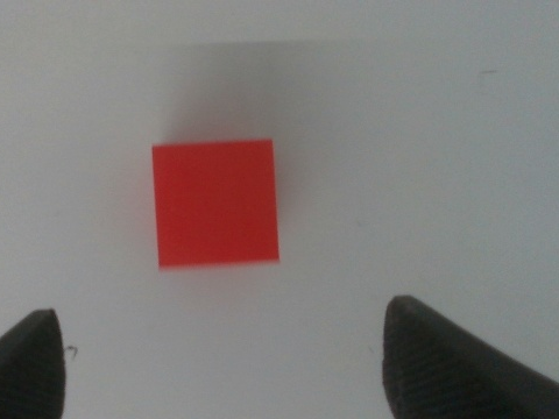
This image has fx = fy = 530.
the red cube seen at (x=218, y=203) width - 1.9 in
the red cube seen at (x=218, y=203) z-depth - 8.1 in
